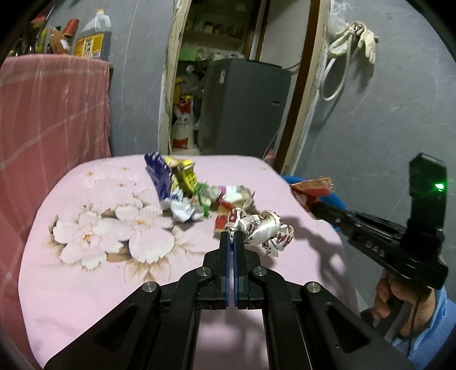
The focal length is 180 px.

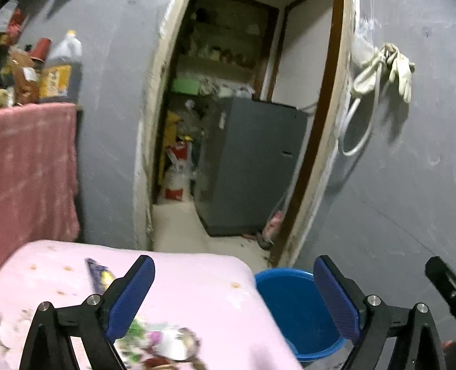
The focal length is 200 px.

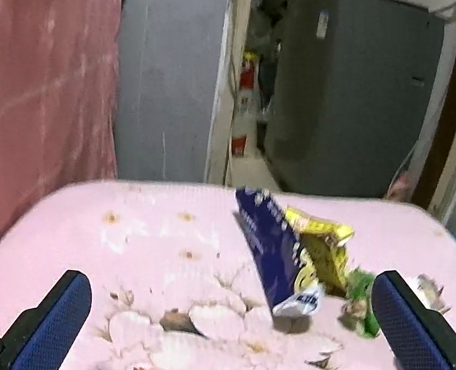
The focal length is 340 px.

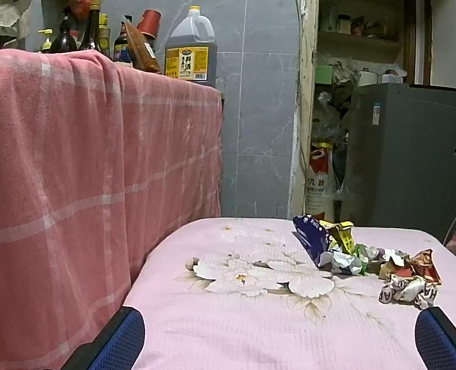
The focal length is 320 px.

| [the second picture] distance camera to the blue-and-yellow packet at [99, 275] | 0.20 metres. |
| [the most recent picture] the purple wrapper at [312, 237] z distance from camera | 0.46 metres. |
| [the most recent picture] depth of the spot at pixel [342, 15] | 1.91 metres. |
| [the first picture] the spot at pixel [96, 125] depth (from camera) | 0.39 metres. |
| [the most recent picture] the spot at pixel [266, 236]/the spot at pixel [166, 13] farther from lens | The spot at pixel [166, 13]. |
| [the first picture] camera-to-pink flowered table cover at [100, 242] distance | 0.15 metres. |
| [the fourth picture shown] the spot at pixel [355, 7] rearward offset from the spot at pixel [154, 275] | 1.50 metres. |
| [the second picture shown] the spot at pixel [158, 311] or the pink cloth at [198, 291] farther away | The pink cloth at [198, 291]. |
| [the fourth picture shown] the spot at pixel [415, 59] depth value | 1.78 metres. |
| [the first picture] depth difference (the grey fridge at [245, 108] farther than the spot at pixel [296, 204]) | 0.79 metres. |
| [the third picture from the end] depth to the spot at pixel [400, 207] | 0.52 metres. |
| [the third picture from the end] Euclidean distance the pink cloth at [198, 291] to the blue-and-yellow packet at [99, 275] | 0.14 metres. |
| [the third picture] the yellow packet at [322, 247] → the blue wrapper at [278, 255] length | 0.03 metres. |
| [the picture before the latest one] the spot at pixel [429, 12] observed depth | 0.96 metres. |
